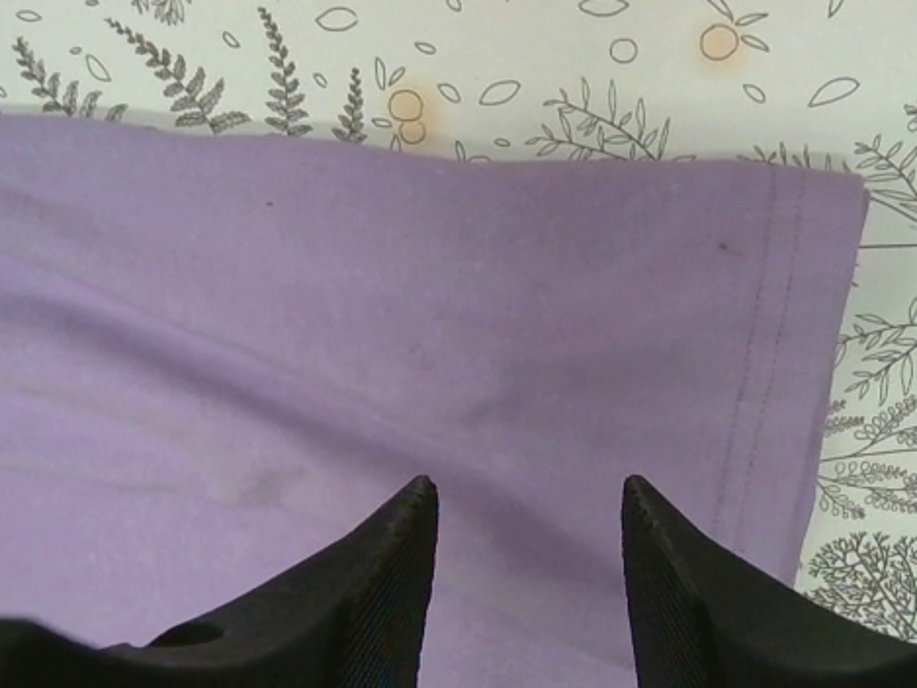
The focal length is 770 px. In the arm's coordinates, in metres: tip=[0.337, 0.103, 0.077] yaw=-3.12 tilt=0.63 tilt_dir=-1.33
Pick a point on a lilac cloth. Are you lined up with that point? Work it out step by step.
Lilac cloth: pixel (188, 350)
Going straight down, the gripper lands at: (568, 402)
Error right in the image ≈ -0.112 m
Error up in the image ≈ 0.011 m
Image right, in the arm's axes = (cos(yaw), sin(yaw)) = (cos(-3.12), sin(-3.12)) = (-1.000, -0.022)
Image up, in the arm's axes = (-sin(yaw), cos(yaw)) = (0.022, -1.000)
Move = error right * image right + error up * image up = -0.112 * (-1.000, -0.022) + 0.011 * (0.022, -1.000) = (0.112, -0.009) m
Goal = tip + move = (0.337, 0.103) + (0.112, -0.009) = (0.449, 0.094) m
Length of the move = sqrt(0.112^2 + (-0.009)^2) = 0.112 m
Lined up (within 0.02 m)? 0.112 >= 0.02, so no
